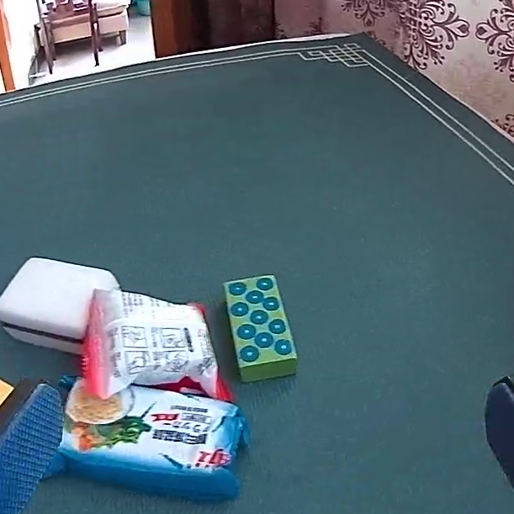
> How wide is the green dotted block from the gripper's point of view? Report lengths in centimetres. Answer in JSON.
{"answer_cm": 2.8}
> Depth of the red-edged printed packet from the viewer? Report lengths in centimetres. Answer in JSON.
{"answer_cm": 22.9}
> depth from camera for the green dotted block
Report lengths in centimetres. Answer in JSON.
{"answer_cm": 26.8}
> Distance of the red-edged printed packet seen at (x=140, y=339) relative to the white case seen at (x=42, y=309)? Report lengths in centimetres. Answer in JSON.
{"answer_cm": 6.7}
